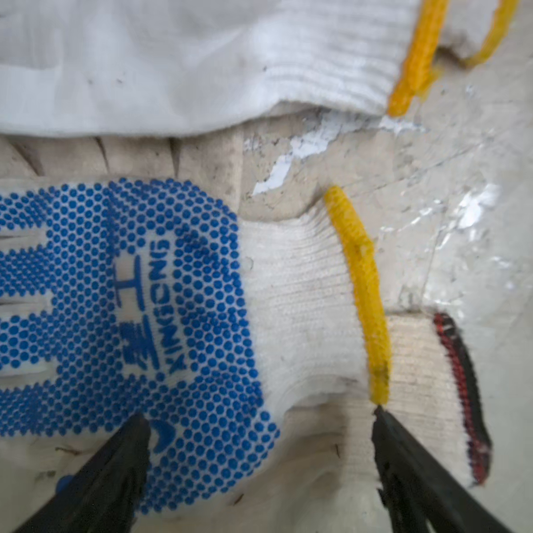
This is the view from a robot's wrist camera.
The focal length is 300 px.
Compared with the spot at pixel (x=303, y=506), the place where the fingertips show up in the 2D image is higher.
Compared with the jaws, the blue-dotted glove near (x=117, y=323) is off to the left.
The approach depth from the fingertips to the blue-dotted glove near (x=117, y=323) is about 4 cm.
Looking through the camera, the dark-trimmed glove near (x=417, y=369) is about 12 cm away.
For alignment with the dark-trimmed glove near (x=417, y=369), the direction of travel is right.
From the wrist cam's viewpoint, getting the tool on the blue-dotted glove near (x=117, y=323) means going up.
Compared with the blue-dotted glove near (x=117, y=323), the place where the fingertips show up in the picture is lower.
